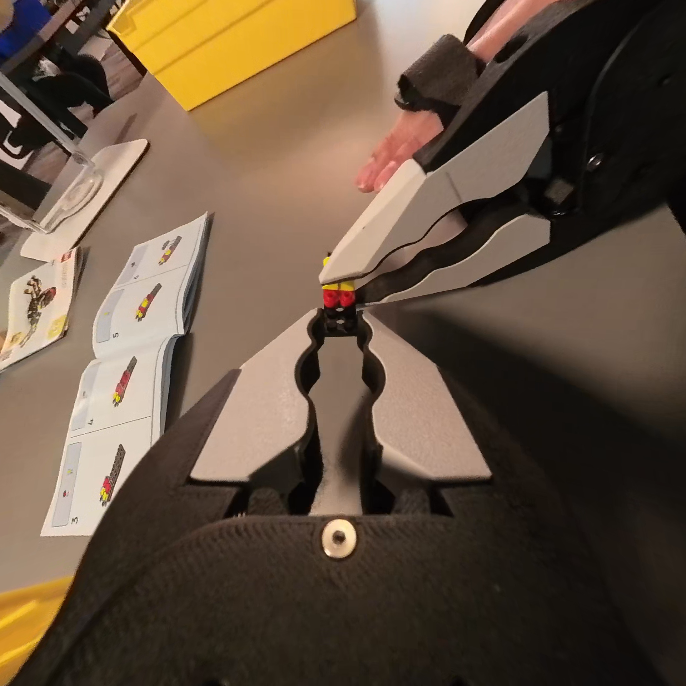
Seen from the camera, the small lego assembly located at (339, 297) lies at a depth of 144mm.
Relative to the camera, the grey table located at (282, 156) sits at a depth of 284mm.
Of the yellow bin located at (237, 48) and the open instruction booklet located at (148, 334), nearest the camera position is the open instruction booklet.
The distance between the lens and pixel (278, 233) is 239mm.
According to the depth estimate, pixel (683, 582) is 93mm from the camera.
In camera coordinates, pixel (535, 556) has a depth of 52mm.
